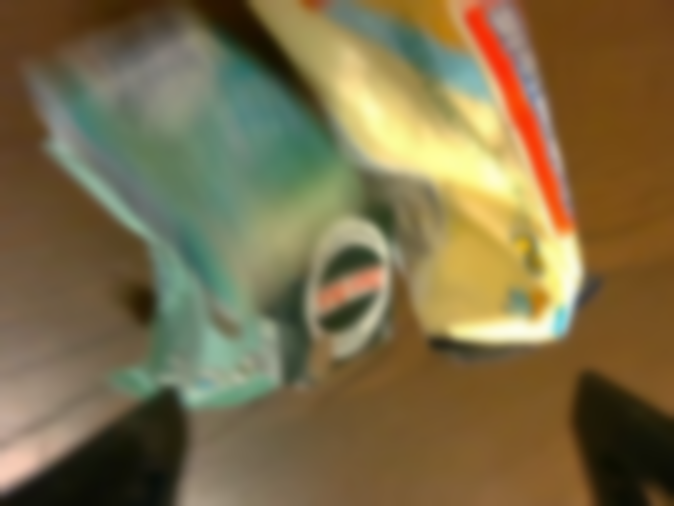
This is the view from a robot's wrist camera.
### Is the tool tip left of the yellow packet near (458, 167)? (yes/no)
yes

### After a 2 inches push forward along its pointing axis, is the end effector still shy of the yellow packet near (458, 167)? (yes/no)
yes

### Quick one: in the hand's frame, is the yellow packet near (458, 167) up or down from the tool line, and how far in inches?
up by 1.2 inches

